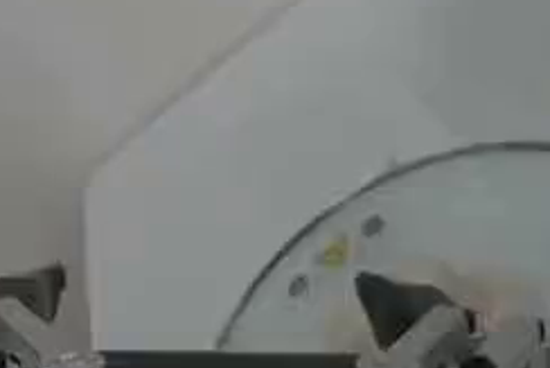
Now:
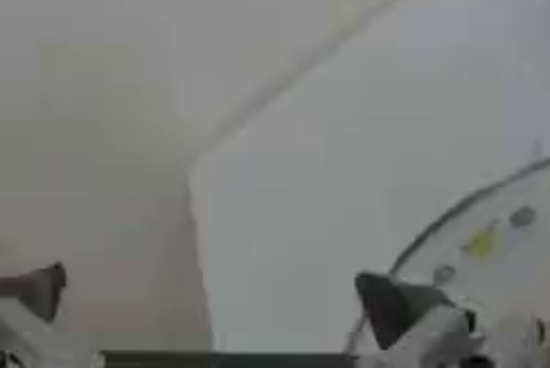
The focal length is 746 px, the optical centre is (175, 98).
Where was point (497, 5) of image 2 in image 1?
[371, 16]
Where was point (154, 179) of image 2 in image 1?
[49, 192]
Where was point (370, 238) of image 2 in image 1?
[241, 249]
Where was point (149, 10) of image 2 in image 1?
[36, 21]
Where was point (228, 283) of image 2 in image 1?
[109, 297]
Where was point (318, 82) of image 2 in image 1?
[208, 92]
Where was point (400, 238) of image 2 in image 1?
[267, 248]
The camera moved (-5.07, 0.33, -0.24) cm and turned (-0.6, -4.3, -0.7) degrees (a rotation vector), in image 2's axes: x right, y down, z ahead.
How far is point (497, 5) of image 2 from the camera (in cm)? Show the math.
Match in image 1: (371, 16)
Lens distortion: small
Without the rotation = (371, 16) rotated by (0.6, 4.3, 0.7) degrees = (434, 9)
Parallax in x = 434 - 497 = -63 px
Pixels from centre = 434 - 175 = 259 px
Depth = (focal length * move right - pixels from centre * move ahead) / parallax = (746 * (-5.07) - 259 * (-0.24)) / (-63) = (-3782.22 - (-62.16)) / (-63) = -3720.06 / (-63) = 59.0 cm
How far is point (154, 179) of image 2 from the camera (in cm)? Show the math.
Match in image 1: (49, 192)
Lens distortion: small
Without the rotation = (49, 192) rotated by (0.6, 4.3, 0.7) degrees = (105, 182)
Parallax in x = 105 - 154 = -49 px
Pixels from centre = 105 - 175 = -70 px
Depth = (focal length * move right - pixels from centre * move ahead) / parallax = (746 * (-5.07) - (-70) * (-0.24)) / (-49) = (-3782.22 - 16.8) / (-49) = -3799.02 / (-49) = 77.5 cm
